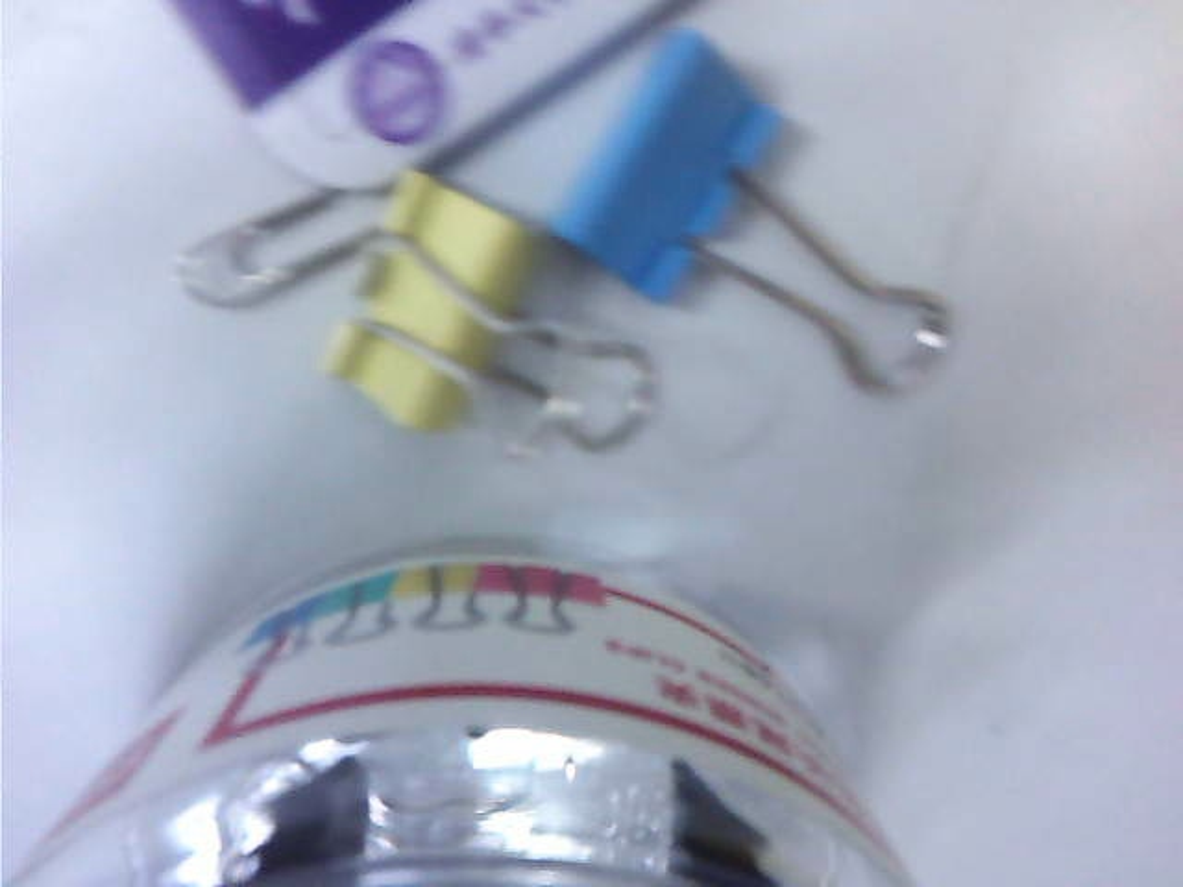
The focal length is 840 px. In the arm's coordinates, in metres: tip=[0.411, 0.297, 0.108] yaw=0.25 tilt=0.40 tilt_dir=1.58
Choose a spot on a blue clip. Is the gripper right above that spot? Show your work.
Blue clip: pixel (657, 167)
Where the gripper would land: (523, 767)
Offset right in the image ≈ 0.014 m
Offset up in the image ≈ 0.068 m
Image right, in the arm's axes = (cos(yaw), sin(yaw)) = (cos(0.25), sin(0.25)) = (0.969, 0.247)
Image up, in the arm's axes = (-sin(yaw), cos(yaw)) = (-0.247, 0.969)
Move = offset right × image right + offset up × image up = 0.014 × (0.969, 0.247) + 0.068 × (-0.247, 0.969) = (-0.003, 0.069) m
Target = tip + move = (0.411, 0.297) + (-0.003, 0.069) = (0.408, 0.366) m
Distance to move = √((-0.003)² + 0.069²) = 0.069 m
Lined up (within 0.02 m)? 0.069 ≥ 0.02, so no
